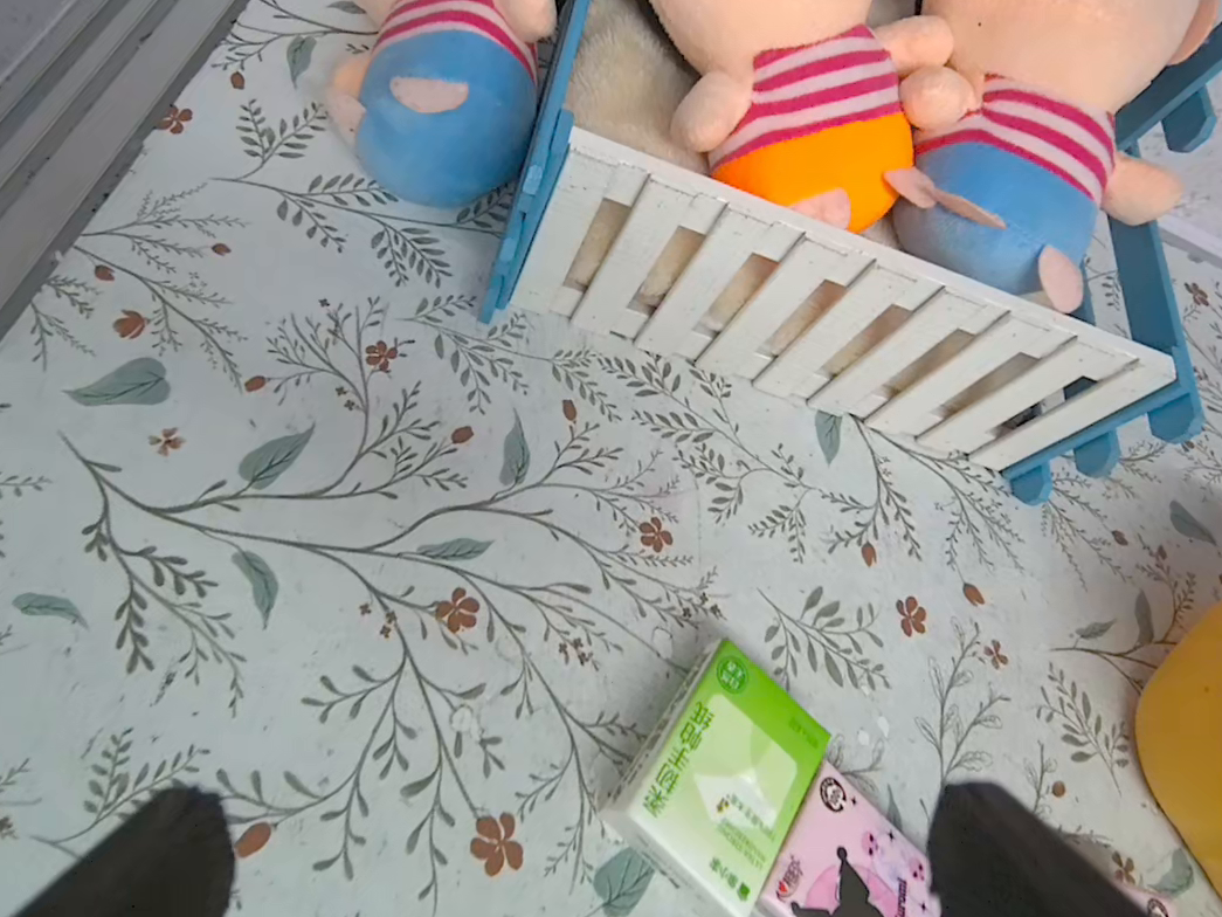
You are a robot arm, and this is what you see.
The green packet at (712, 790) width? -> 57 millimetres
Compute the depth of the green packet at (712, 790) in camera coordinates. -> 273 millimetres
